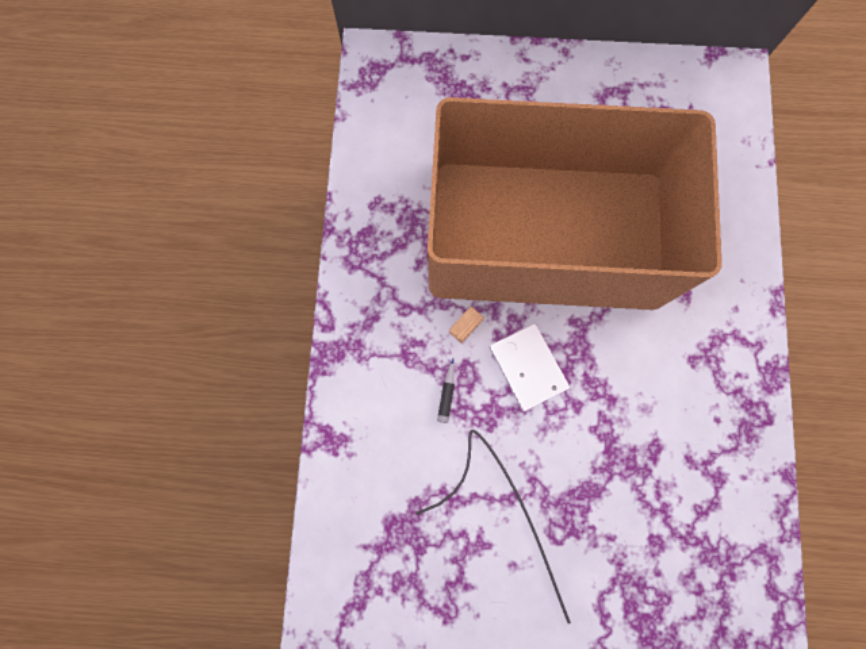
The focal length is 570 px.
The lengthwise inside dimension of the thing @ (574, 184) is 13.6 in.
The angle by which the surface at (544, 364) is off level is 0°.
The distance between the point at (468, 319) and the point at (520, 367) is 4.0 in.
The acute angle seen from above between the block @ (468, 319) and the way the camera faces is 43°.
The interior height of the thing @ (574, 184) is 6.7 in.
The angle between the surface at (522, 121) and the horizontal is 90°.
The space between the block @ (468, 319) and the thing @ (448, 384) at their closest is 1.0 in.
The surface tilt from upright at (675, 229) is 0°.
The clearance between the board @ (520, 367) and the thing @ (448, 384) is 2.2 in.
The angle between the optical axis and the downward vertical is 12°.
